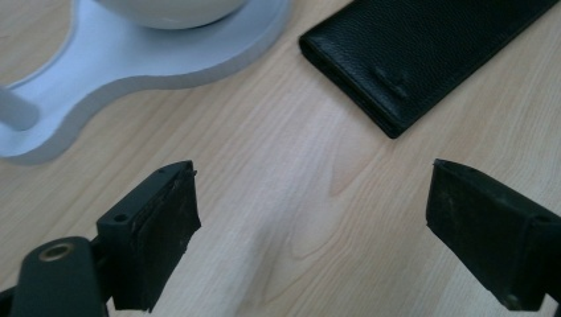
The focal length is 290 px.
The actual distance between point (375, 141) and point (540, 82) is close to 0.12 meters.
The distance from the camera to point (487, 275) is 0.08 meters.
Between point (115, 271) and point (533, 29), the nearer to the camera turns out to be point (115, 271).
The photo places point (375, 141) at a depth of 0.18 meters.
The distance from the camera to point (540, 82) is 0.19 meters.
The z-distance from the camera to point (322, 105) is 0.19 meters.
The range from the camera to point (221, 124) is 0.19 meters.
